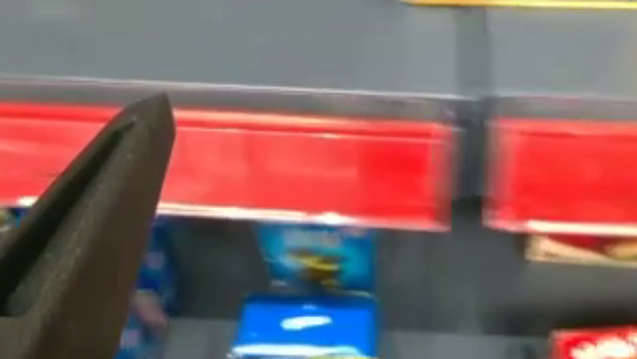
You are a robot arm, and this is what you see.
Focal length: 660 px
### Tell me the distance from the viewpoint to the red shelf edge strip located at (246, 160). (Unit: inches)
Roughly 9.1 inches.

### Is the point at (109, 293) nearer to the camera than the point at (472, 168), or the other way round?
The point at (109, 293) is closer to the camera.

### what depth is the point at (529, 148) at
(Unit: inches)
About 8.4 inches from the camera.

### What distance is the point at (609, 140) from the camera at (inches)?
Estimated at 8.1 inches.

